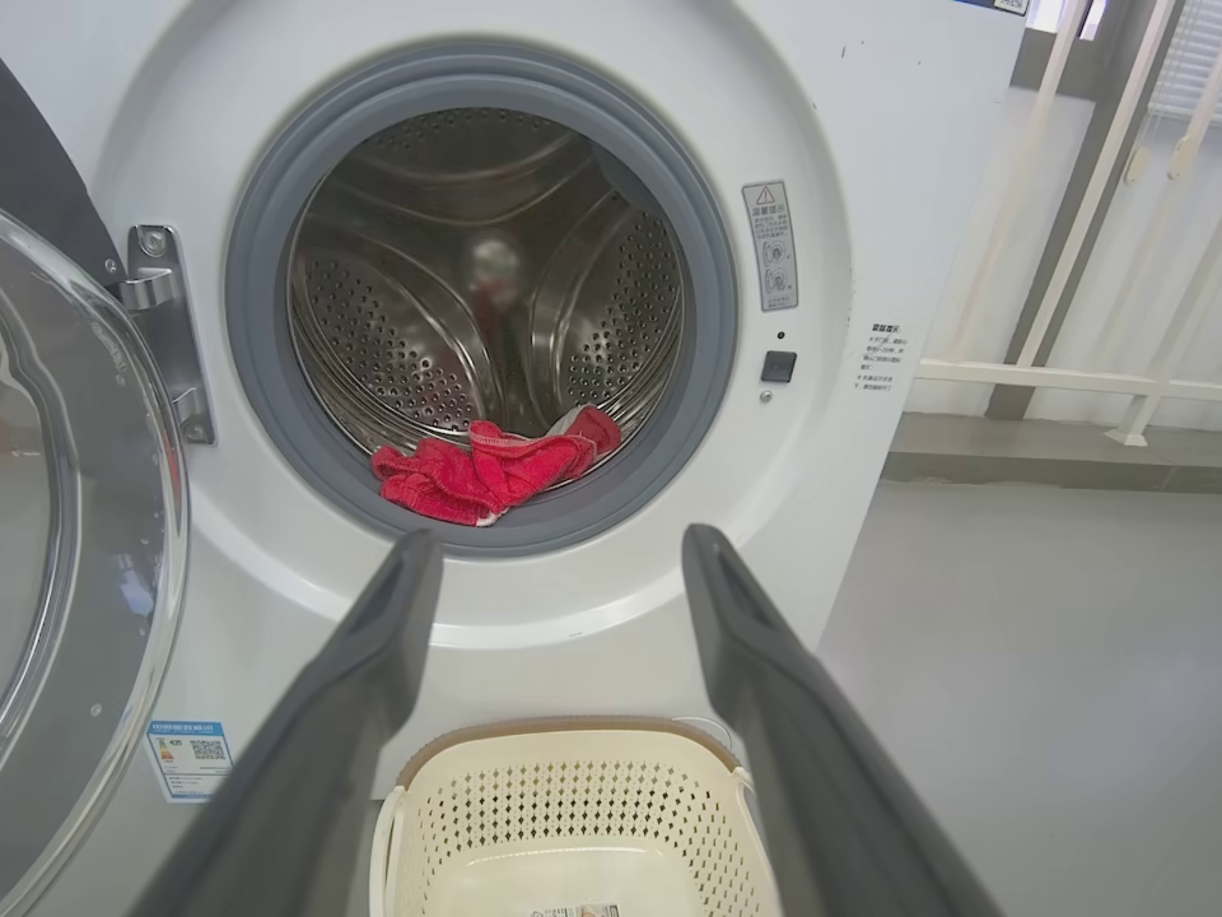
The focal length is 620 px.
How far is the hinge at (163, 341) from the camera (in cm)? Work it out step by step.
True size ≈ 13.9 cm
Opposite edges: (139, 225), (185, 441)
Size in pixels = √((185 − 139)² + (441 − 225)²) = 221 px
Distance = focal length × true size / size in pixels = 620 × 13.9 / 221 = 39.0 cm
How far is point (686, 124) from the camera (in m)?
0.359
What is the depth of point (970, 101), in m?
0.361
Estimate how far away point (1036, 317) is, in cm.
139.2
